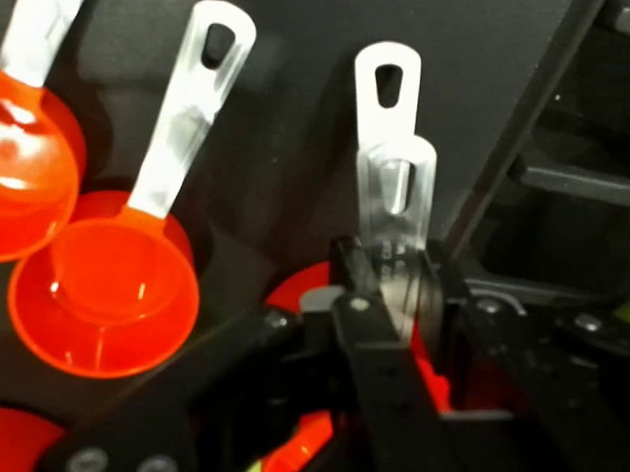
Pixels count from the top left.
Estimate the distance that separates the spot at pixel x=365, y=271 and the black griddle at x=285, y=140. Report lengths in centimeters. roughly 7.8 cm
What's the length of the vector from the spot at pixel x=99, y=37 to the spot at pixel x=230, y=128 in centimeters? They're about 5.1 cm apart.
Camera distance of the black griddle at x=285, y=140 in centimeters? Estimated at 21.1 cm.
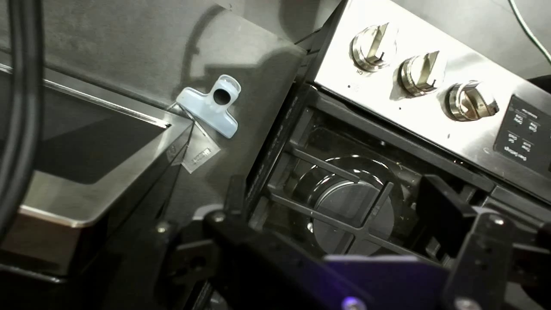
Estimate the distance that separates the pale clip at x=211, y=106 and the spot at pixel x=167, y=140. Report lengths in centimeters. roughly 13.0 cm
What's the length of the vector from the burner at x=353, y=215 to the spot at pixel x=405, y=163 in centimeters? They're about 10.7 cm apart.
Camera distance of the burner at x=353, y=215 in centimeters? Estimated at 40.8 cm.
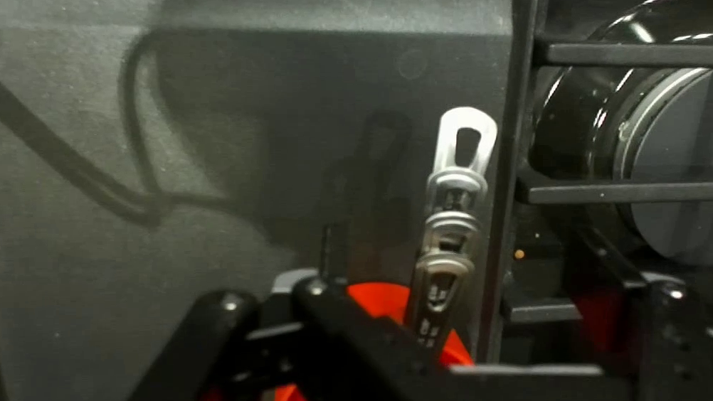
Estimate the distance that separates the dark cover plate at x=75, y=264 and the spot at pixel x=60, y=279. Report lengths in centimeters. roughly 1.0 cm
What's the length of the vector from the spot at pixel x=132, y=85 to the spot at pixel x=104, y=293 in centimeters? They're about 9.0 cm apart.
Camera distance of the dark cover plate at x=75, y=264 in centimeters? Estimated at 21.9 cm.
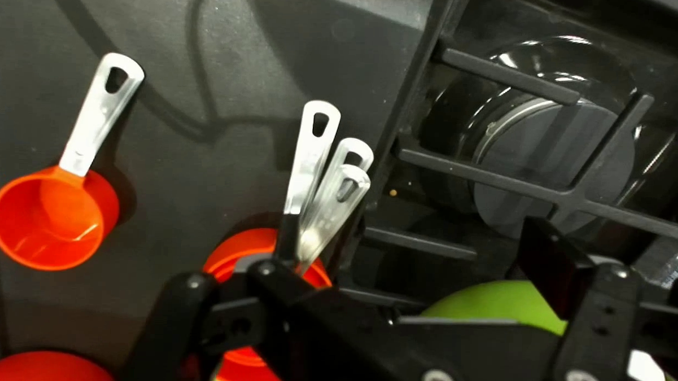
Estimate the distance that separates the burner at x=547, y=146 and the griddle at x=224, y=173. Report lengths in centimeters. roughly 21.6 cm
What's the length of the vector from the spot at pixel x=123, y=72 to the spot at pixel x=160, y=94 in centimeters? They're about 2.0 cm apart.
Camera distance of the griddle at x=224, y=173 in centimeters? Estimated at 24.5 cm.
